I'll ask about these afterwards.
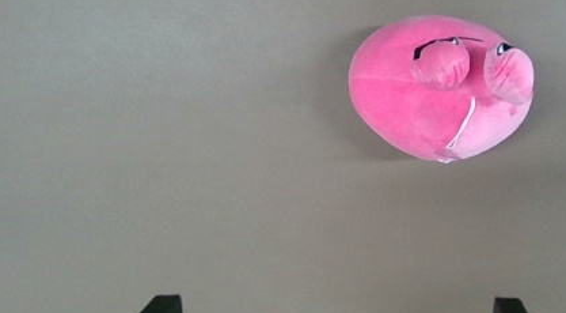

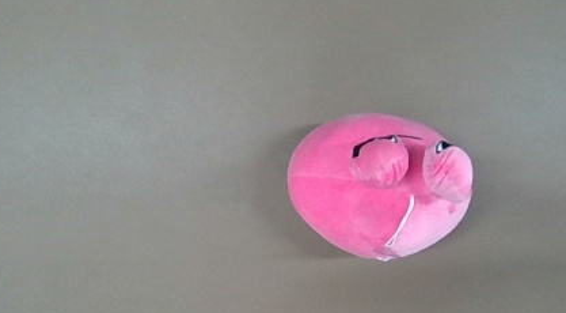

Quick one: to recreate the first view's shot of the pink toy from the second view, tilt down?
Yes
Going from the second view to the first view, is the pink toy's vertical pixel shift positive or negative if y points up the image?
Positive
